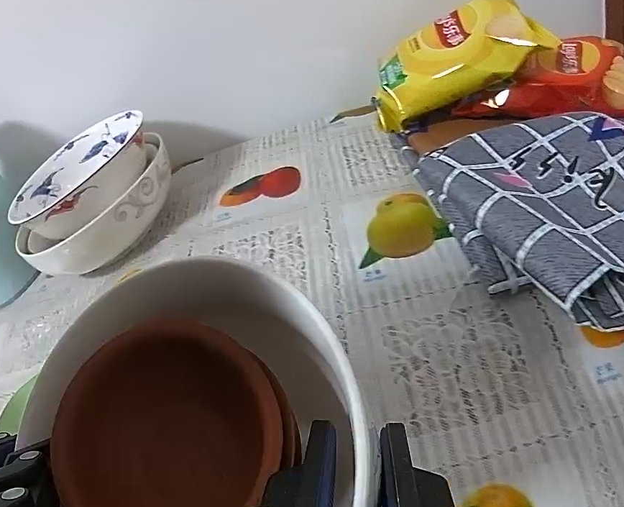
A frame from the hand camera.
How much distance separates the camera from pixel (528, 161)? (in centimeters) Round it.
about 29cm
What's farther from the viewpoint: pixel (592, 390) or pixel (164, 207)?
pixel (164, 207)
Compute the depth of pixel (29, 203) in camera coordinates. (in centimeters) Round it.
about 43cm
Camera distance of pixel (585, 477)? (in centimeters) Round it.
about 17cm
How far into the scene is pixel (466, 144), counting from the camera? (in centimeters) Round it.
about 32cm
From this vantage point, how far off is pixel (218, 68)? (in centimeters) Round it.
about 48cm
